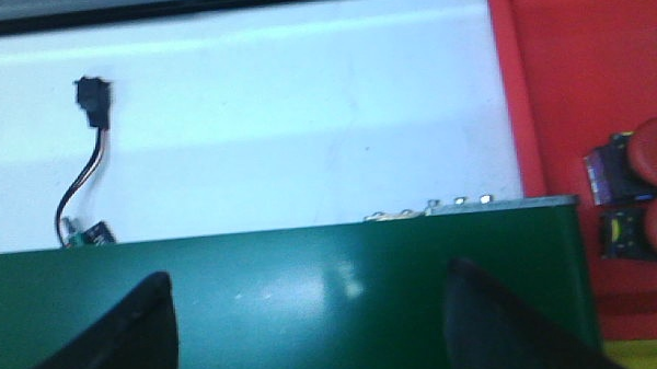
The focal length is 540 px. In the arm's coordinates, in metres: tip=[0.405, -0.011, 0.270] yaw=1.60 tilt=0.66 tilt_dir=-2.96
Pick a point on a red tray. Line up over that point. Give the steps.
Red tray: at (573, 2)
Where the gripper would land: (355, 316)
Offset right in the picture ≈ 0.155 m
Offset up in the picture ≈ 0.203 m
Picture right, in the arm's axes = (cos(yaw), sin(yaw)) = (cos(1.60), sin(1.60)) = (-0.029, 1.000)
Picture up, in the arm's axes = (-sin(yaw), cos(yaw)) = (-1.000, -0.029)
Move = offset right × picture right + offset up × picture up = 0.155 × (-0.029, 1.000) + 0.203 × (-1.000, -0.029) = (-0.207, 0.149) m
Target = tip + move = (0.405, -0.011) + (-0.207, 0.149) = (0.198, 0.138) m
Distance to move = √((-0.207)² + 0.149²) = 0.255 m
Lined up already (within 0.02 m)? 0.255 ≥ 0.02, so no
